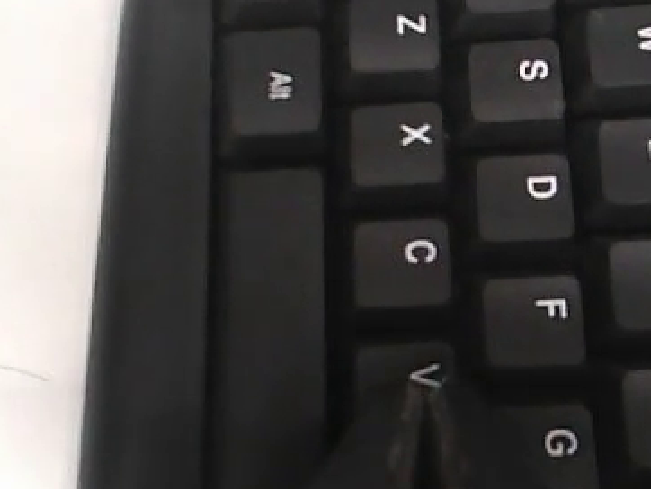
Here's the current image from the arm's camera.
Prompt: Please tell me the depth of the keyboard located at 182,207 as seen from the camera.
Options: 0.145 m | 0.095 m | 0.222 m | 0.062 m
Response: 0.145 m

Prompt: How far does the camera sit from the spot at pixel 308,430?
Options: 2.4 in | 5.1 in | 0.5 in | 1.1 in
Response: 5.1 in

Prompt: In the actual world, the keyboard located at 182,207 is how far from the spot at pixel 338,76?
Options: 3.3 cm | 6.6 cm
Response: 3.3 cm

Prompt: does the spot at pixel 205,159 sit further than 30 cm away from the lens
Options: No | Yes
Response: No

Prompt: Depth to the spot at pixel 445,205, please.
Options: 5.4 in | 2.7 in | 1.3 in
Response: 5.4 in

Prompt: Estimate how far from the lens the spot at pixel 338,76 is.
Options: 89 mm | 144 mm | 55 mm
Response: 144 mm

